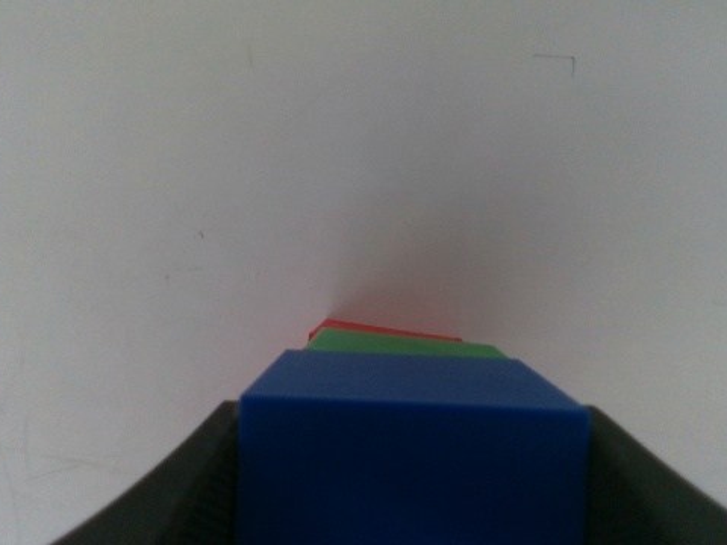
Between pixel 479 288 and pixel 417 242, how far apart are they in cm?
2.7

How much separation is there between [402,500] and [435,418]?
0.01 m

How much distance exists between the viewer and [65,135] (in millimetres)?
242

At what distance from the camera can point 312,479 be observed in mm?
98

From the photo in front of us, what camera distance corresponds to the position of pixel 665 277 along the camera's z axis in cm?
24.3

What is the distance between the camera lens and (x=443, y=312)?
242 mm

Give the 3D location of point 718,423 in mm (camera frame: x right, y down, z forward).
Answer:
(124, 53, 241)

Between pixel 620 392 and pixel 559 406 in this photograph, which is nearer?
pixel 559 406

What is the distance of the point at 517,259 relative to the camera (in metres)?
0.24

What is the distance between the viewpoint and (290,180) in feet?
0.80

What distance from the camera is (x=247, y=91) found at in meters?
0.24

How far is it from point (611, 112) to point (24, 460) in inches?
9.43

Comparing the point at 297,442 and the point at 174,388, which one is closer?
the point at 297,442

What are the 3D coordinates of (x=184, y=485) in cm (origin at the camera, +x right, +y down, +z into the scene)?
(-2.3, 2.7, 8.7)

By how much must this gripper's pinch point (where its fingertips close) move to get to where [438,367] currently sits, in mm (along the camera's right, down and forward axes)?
(9, -13, 20)

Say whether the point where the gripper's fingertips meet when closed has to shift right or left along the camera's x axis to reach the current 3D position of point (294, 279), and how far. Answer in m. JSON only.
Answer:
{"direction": "left", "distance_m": 0.030}

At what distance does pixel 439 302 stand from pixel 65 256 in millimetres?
133

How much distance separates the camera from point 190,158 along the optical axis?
0.795ft

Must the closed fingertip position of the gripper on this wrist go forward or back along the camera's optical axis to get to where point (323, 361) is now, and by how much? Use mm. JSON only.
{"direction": "forward", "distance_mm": 21}

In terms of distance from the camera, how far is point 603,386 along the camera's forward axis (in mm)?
241

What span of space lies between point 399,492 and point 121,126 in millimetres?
189

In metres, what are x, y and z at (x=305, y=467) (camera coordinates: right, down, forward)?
(-0.008, 0.028, 0.098)

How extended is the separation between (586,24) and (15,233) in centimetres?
21.5

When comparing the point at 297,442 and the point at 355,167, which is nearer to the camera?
the point at 297,442

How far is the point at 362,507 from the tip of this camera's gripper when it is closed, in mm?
21
